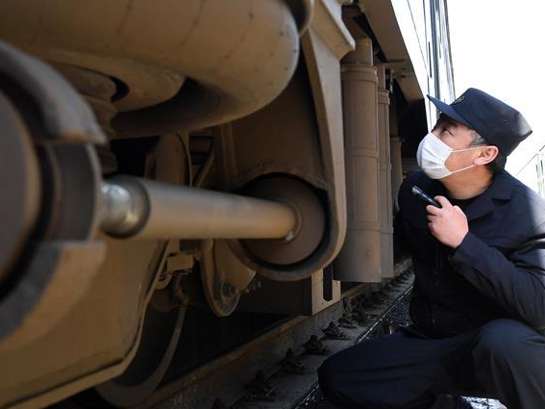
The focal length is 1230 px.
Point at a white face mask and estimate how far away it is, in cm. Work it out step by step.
Position in the image: (437, 157)
Endpoints: (417, 151), (475, 166)
Size in pixels = √((475 − 417)² + (166 − 151)²) = 60 px
Actual size ≈ 12.7 cm
Distance = focal length × actual size / size in pixels = 1230 × 12.7 / 60 = 260.4 cm
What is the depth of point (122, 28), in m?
1.610
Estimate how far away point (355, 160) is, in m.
2.889
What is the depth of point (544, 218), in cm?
256.6
